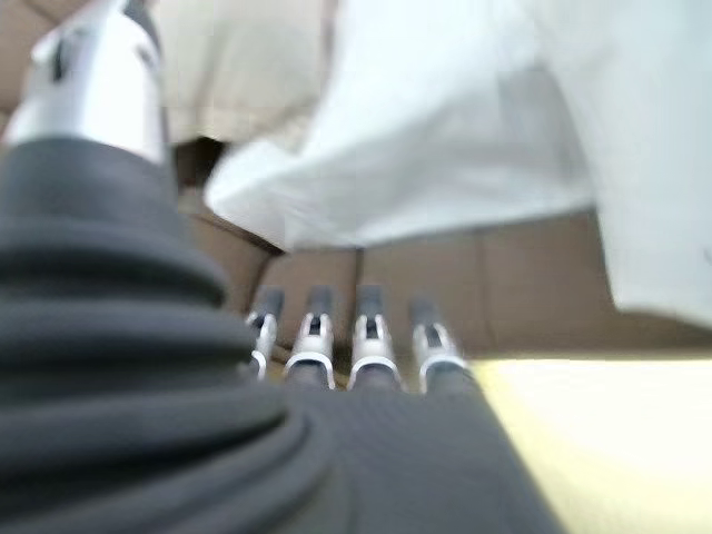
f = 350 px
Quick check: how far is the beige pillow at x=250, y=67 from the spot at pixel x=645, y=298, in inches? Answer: About 21.0 inches.
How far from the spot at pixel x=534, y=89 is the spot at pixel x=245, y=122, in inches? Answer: About 15.9 inches.
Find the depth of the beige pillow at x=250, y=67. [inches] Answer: About 20.4 inches.
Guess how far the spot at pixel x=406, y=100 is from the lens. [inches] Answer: About 15.6 inches.
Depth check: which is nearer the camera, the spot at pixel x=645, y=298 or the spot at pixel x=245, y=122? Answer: The spot at pixel x=645, y=298.
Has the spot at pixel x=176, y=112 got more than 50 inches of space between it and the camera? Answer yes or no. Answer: No.
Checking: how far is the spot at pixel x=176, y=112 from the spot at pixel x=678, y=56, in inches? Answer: About 23.2 inches.
